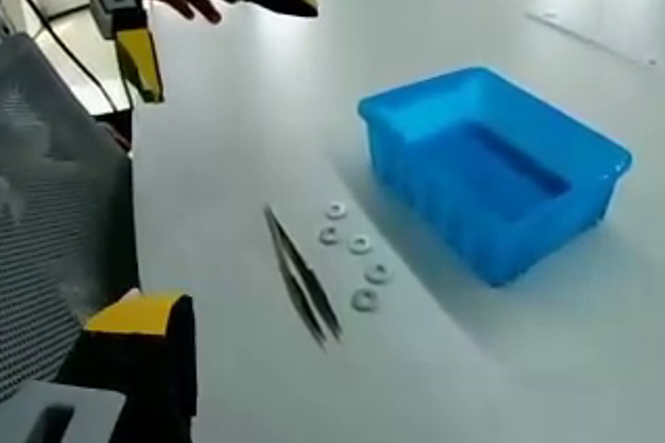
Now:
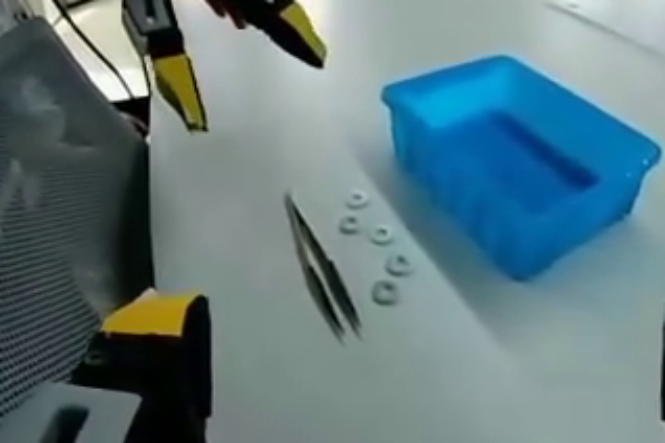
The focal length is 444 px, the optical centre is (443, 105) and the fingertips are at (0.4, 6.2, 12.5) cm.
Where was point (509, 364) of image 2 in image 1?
[489, 368]
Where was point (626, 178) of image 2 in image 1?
[598, 185]
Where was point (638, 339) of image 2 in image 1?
[615, 342]
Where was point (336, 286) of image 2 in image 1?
[317, 295]
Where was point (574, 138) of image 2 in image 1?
[547, 147]
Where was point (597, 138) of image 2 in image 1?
[569, 147]
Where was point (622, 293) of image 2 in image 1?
[596, 297]
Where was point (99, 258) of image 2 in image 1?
[85, 273]
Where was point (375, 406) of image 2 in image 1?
[357, 409]
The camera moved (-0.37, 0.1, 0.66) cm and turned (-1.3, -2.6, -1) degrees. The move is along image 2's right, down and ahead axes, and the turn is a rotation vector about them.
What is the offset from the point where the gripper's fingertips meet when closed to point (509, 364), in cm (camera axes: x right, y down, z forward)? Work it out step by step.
Match in image 1: (489, 368)
Lens distortion: too large to triangulate
Estimated depth ≈ 19.2 cm
Right of the camera ≈ 3.3 cm
Down from the camera ≈ 12.9 cm
From the fingertips = (right, down, depth) − fingertips = (3.3, 12.9, 19.2) − (0.4, 6.2, 12.5) = (2.9, 6.7, 6.7) cm
If I closed now, would that point be between the fingertips? no
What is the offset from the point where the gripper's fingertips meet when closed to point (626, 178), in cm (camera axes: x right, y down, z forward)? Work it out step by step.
Match in image 1: (598, 185)
Lens distortion: too large to triangulate
Estimated depth ≈ 24.0 cm
Right of the camera ≈ 10.6 cm
Down from the camera ≈ 4.3 cm
From the fingertips = (right, down, depth) − fingertips = (10.6, 4.3, 24.0) − (0.4, 6.2, 12.5) = (10.2, -1.9, 11.5) cm
If I closed now, would that point be between the fingertips? no
